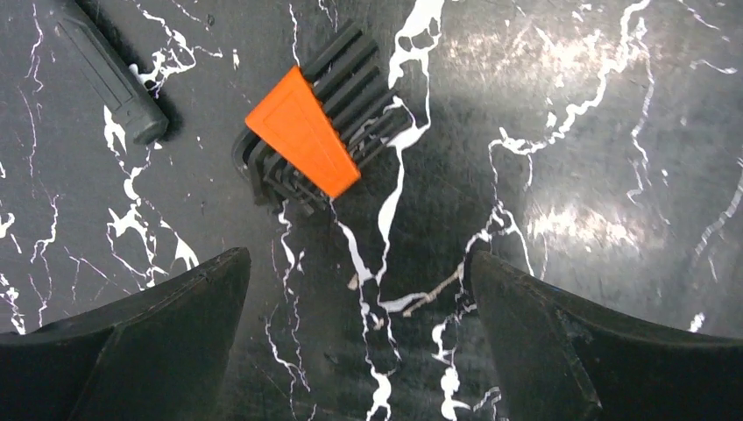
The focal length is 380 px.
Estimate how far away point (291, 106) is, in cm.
14.8
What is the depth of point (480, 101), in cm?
14.4
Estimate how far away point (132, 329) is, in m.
0.076
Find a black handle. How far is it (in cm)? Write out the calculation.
Position in the image: (109, 74)
Edges: (91, 82), (121, 59)
Span in pixels = √((121 - 91)² + (82 - 59)²) = 38 px
True span ≈ 1.6 cm
Distance from the camera = focal length · true span / span in pixels = 380 · 1.6 / 38 = 16.0 cm
